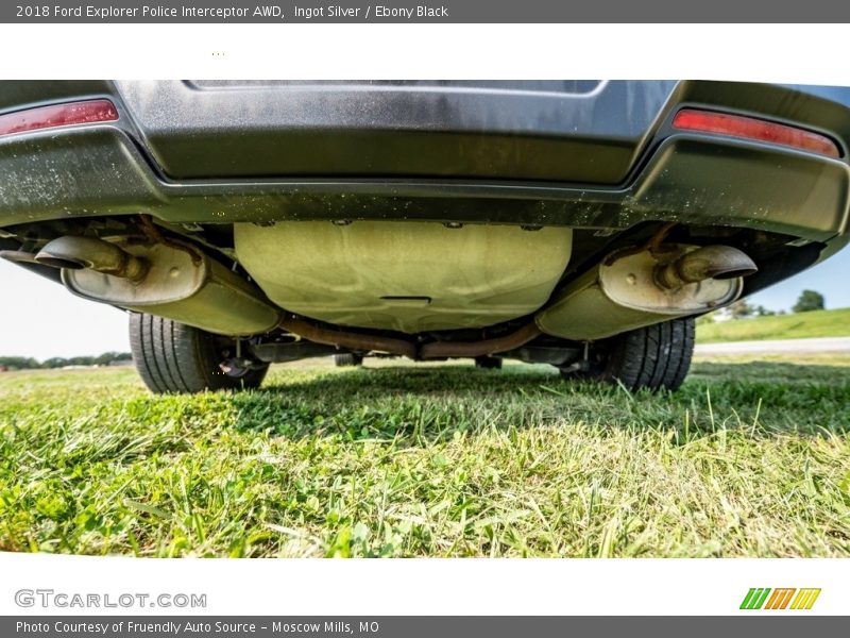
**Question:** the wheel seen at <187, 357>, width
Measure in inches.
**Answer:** 8 inches

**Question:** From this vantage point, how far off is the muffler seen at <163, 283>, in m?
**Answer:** 1.11 meters

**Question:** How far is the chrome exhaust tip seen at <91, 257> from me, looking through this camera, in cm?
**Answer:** 95 centimeters

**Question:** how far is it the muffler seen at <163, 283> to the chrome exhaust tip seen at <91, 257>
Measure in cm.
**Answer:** 17 centimeters

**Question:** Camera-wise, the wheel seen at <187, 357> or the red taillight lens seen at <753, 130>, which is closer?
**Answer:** the red taillight lens

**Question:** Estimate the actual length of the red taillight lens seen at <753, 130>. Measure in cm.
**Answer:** 27 centimeters

